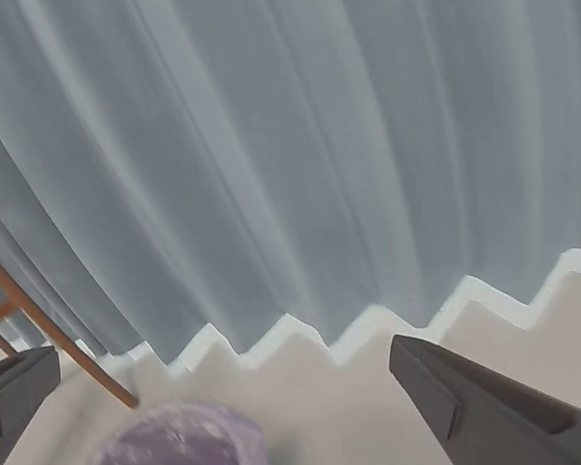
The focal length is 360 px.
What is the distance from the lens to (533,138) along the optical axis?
0.431 m

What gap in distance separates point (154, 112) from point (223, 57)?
0.558ft

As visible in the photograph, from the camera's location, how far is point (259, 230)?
617 millimetres

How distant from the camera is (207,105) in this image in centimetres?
46.7

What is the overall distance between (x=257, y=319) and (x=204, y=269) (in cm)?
18.8

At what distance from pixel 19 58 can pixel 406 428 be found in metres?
0.918

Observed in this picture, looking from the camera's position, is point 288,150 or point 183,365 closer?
point 288,150

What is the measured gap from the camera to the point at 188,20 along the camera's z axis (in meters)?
0.378

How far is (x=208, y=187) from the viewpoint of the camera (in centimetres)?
61.3

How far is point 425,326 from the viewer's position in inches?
26.47

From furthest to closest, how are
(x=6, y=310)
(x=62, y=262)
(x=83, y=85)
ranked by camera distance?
(x=62, y=262), (x=6, y=310), (x=83, y=85)

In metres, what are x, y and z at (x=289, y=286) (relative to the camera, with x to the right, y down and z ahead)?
(-0.002, 0.099, 0.671)

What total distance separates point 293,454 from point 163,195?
0.497 m

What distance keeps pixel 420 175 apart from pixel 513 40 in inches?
8.56

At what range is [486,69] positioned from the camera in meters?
0.409

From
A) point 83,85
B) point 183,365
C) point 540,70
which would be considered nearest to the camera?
point 540,70

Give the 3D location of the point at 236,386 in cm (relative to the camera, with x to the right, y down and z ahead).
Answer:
(-10.7, 32.9, 74.5)

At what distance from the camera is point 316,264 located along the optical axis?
61.0 centimetres

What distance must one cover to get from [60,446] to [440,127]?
1.045 meters

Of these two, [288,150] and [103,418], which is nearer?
[288,150]

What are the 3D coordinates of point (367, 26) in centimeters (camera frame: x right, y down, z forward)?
(9.7, -23.6, 38.0)

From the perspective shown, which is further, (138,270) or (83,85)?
(138,270)

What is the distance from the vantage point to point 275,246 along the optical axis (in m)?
0.599
